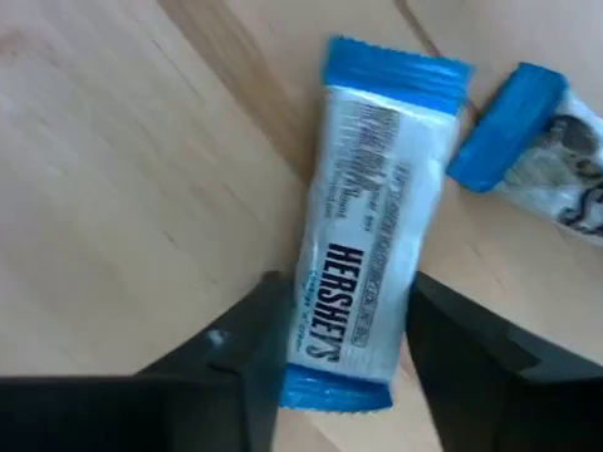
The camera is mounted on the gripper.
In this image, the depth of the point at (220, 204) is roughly 4.2 inches.
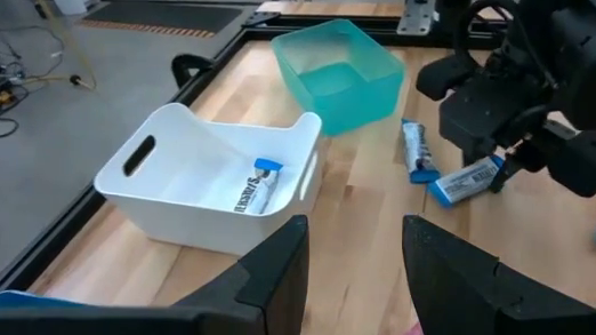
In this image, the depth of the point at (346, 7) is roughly 29.4 inches.
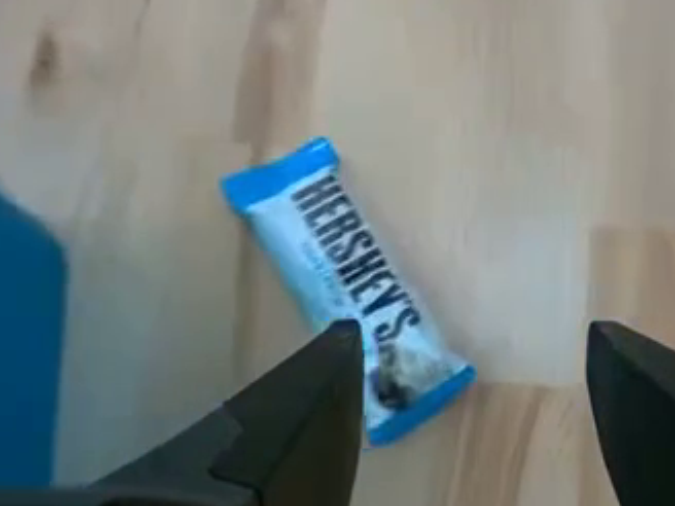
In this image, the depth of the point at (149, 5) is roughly 8.5 inches.
